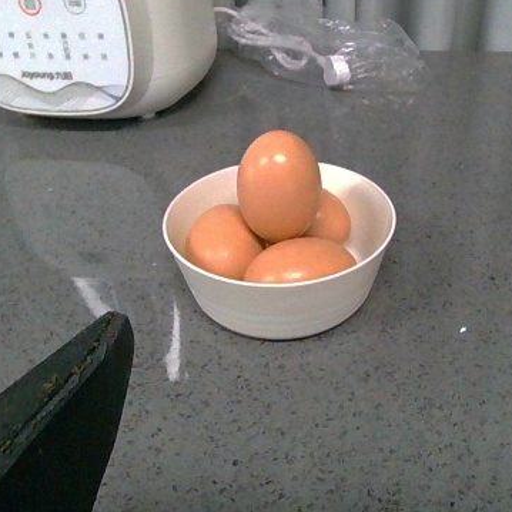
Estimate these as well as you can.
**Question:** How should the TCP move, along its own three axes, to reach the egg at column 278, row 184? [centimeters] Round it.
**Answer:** Left: 2 cm; down: 6 cm; forward: 16 cm

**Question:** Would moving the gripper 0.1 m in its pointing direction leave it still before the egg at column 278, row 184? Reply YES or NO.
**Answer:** YES

